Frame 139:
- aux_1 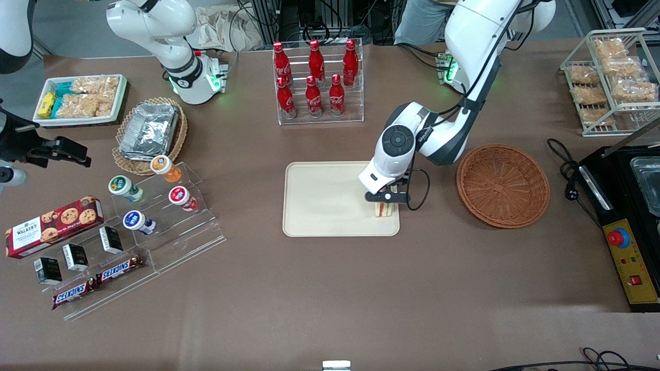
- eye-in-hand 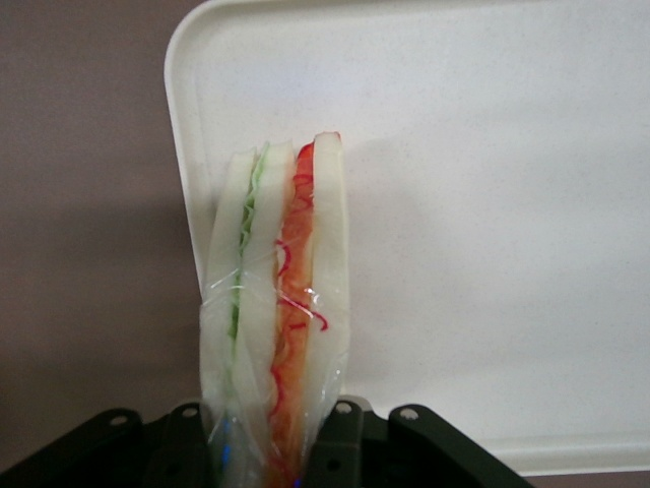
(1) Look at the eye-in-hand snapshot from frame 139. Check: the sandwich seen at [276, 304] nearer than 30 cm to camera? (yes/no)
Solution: Yes
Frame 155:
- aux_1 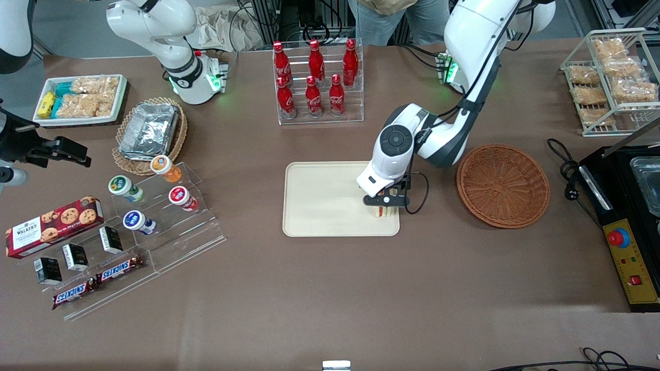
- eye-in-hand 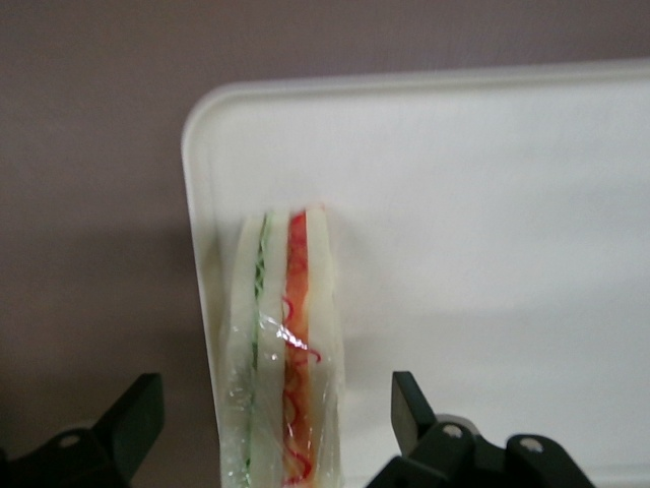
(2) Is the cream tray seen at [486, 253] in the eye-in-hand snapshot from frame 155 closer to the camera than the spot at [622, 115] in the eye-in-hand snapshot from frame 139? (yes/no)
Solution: No
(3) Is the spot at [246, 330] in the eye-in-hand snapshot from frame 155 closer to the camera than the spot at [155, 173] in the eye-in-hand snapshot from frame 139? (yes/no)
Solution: Yes
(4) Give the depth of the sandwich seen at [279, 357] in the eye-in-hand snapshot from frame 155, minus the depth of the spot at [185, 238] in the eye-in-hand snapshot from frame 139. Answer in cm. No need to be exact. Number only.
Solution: -4
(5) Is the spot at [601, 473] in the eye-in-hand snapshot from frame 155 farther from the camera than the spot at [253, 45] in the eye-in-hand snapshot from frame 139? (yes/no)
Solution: Yes
